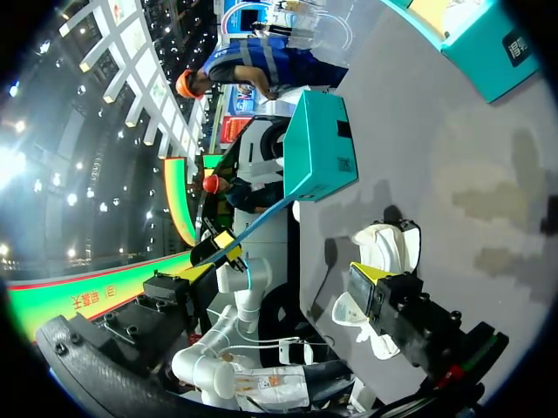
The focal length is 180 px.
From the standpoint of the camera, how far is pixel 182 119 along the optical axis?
669.3 cm

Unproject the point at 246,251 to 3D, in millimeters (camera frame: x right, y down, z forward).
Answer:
(-493, 709, 2521)

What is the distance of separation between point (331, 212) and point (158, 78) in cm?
766.7

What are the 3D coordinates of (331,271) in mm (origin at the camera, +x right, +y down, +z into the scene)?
(185, 256, 623)

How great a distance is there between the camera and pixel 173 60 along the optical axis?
4.929 metres

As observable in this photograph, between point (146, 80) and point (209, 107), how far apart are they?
350.7 cm

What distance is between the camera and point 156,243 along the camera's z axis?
5.677 m

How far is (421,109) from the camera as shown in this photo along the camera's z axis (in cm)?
23.6

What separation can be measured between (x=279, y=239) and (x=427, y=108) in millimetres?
2538

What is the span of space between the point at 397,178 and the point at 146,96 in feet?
24.000

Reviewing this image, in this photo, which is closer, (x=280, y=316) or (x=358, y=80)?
(x=358, y=80)

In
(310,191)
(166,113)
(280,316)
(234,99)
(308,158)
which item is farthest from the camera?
(234,99)

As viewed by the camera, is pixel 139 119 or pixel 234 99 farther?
pixel 234 99

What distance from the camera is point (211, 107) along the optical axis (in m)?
7.246

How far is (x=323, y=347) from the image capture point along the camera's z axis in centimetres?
188.4

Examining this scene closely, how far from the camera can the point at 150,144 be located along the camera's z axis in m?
5.271

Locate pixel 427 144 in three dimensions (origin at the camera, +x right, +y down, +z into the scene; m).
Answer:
(0.258, -0.099, 0.239)

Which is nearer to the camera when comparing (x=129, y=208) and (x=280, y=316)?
(x=280, y=316)

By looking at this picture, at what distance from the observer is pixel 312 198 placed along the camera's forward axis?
0.750 meters

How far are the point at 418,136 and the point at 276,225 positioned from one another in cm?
247.0

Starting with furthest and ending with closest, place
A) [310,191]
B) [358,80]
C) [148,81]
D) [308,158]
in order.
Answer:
[148,81], [308,158], [310,191], [358,80]

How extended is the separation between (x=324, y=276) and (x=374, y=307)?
2.177ft

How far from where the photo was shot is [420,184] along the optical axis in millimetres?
264
